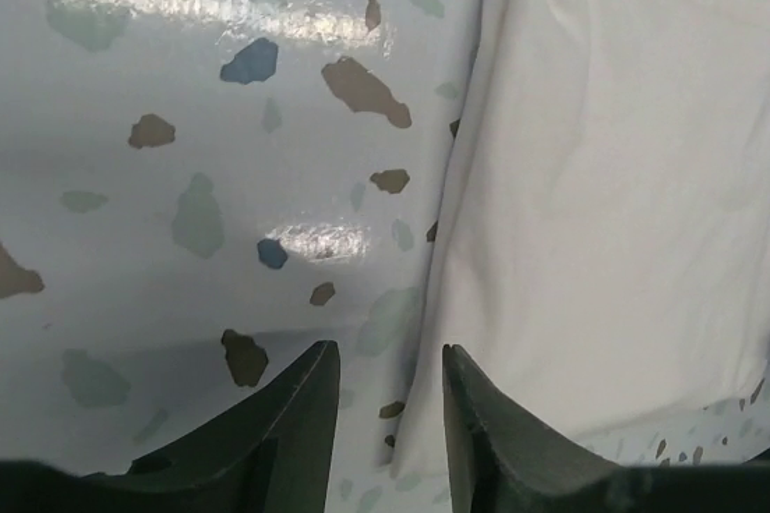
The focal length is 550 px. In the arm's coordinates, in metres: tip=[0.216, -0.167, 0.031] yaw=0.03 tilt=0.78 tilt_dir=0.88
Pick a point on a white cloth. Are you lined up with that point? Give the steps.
White cloth: pixel (622, 202)
Going straight down, the gripper lands at: (346, 322)
Error right in the picture ≈ 0.133 m
Error up in the picture ≈ 0.025 m
Picture right, in the arm's axes = (cos(yaw), sin(yaw)) = (cos(0.03), sin(0.03)) = (1.000, 0.030)
Picture up, in the arm's axes = (-sin(yaw), cos(yaw)) = (-0.030, 1.000)
Move = error right × picture right + error up × picture up = 0.133 × (1.000, 0.030) + 0.025 × (-0.030, 1.000) = (0.132, 0.029) m
New position = tip + move = (0.216, -0.167) + (0.132, 0.029) = (0.348, -0.138) m
Distance to move = √(0.132² + 0.029²) = 0.135 m
Lined up (within 0.02 m)? 0.135 ≥ 0.02, so no
